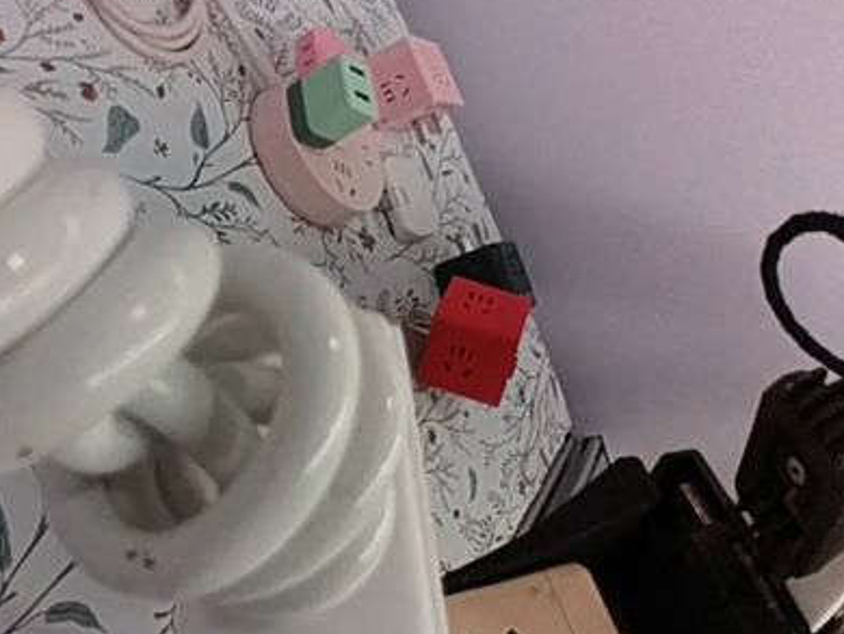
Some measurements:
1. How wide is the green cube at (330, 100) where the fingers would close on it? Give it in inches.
Approximately 2 inches
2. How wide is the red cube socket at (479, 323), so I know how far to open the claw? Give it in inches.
Approximately 2 inches
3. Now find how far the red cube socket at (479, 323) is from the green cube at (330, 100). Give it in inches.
Approximately 7 inches
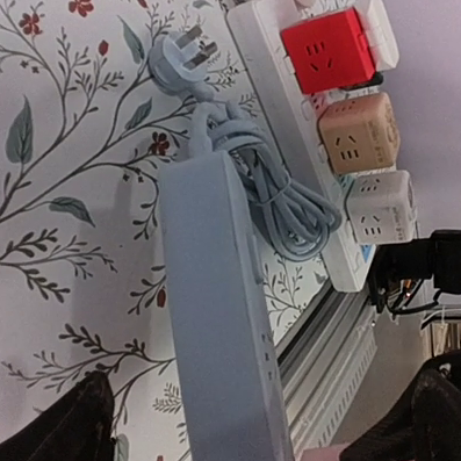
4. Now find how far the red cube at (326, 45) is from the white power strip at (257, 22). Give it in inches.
Approximately 2 inches
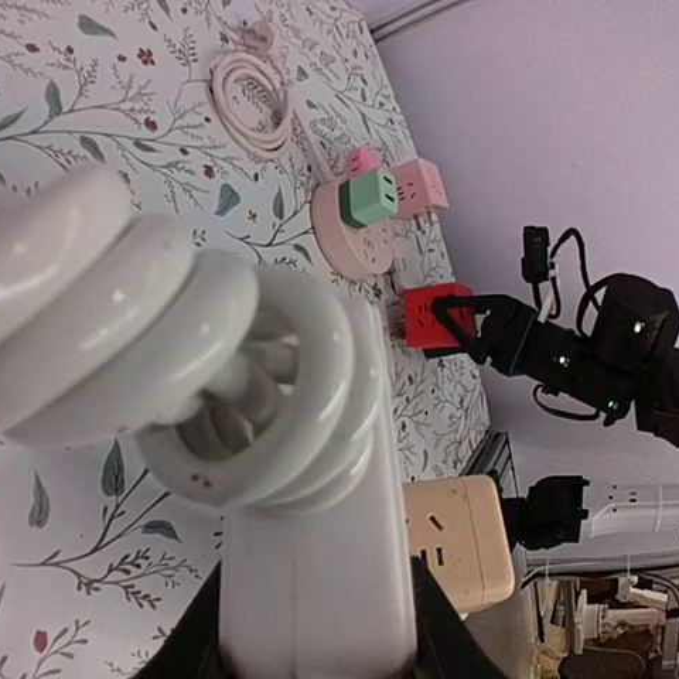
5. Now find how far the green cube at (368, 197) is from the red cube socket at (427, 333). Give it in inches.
Approximately 6 inches
